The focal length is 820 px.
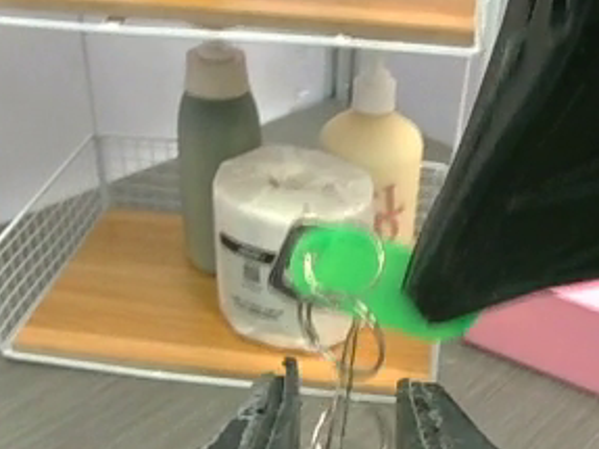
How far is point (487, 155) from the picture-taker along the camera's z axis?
162 millimetres

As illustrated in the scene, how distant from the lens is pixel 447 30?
42.5 centimetres

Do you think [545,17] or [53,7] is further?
[53,7]

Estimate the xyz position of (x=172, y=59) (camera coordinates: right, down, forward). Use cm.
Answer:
(-11.7, -15.2, 79.5)

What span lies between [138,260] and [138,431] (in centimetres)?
17.8

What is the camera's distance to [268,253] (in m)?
0.529

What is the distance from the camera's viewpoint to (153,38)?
770mm

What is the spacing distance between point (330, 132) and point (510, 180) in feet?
1.454

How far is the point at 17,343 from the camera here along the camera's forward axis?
0.578m

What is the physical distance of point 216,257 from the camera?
635 mm

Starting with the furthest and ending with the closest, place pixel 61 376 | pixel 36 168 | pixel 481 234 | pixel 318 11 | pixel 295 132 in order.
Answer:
1. pixel 295 132
2. pixel 36 168
3. pixel 61 376
4. pixel 318 11
5. pixel 481 234

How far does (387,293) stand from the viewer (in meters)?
0.185

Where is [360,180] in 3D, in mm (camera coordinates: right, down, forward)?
(41, -29, 552)

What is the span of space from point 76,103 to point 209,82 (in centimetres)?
15.8

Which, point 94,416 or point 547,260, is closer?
point 547,260

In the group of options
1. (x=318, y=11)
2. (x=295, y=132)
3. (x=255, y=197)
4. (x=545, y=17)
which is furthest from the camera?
(x=295, y=132)

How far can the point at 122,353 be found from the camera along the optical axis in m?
0.570

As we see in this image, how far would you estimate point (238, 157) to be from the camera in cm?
58.0

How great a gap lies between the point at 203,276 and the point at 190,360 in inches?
3.88

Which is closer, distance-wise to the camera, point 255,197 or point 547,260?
point 547,260

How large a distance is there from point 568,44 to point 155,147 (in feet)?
2.018

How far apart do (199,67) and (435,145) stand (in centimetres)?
38.4

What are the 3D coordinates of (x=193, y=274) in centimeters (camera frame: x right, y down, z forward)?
(-8.2, 4.0, 65.0)
